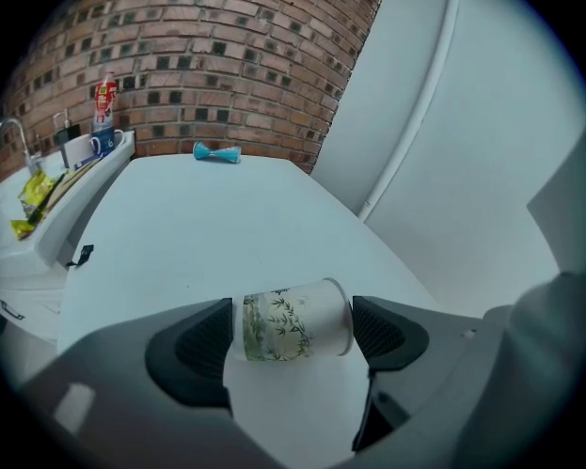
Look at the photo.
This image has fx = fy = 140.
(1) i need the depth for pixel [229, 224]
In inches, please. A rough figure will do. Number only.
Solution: 9
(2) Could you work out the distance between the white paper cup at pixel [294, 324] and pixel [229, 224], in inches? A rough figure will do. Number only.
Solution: 7
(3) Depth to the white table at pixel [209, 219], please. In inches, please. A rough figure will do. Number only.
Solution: 8
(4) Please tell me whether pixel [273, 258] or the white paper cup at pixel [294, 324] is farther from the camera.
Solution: pixel [273, 258]
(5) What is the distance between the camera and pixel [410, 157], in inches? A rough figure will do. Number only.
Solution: 15
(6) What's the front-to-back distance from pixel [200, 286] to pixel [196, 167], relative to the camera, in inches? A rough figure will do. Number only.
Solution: 7
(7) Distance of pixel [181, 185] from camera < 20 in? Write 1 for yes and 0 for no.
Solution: 1
